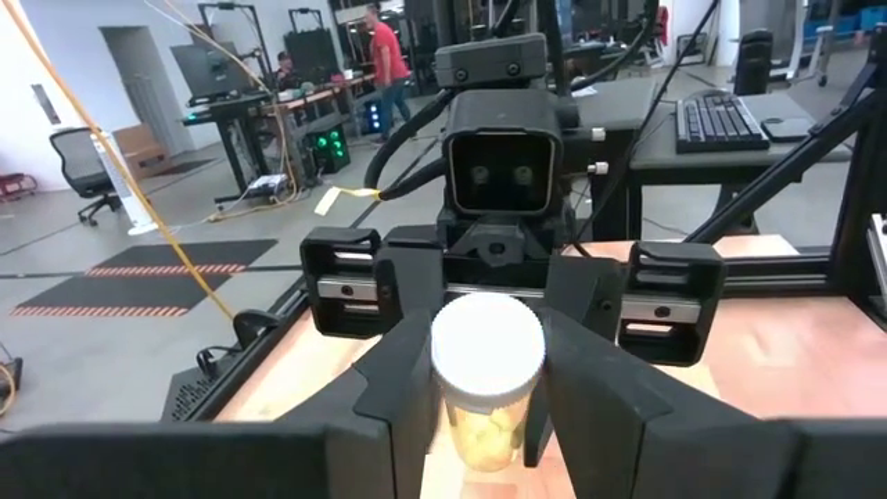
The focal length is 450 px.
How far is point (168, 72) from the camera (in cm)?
561.6
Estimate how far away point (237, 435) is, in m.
0.036
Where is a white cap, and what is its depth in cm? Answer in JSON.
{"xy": [488, 337], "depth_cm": 9.6}
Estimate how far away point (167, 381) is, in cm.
202.2
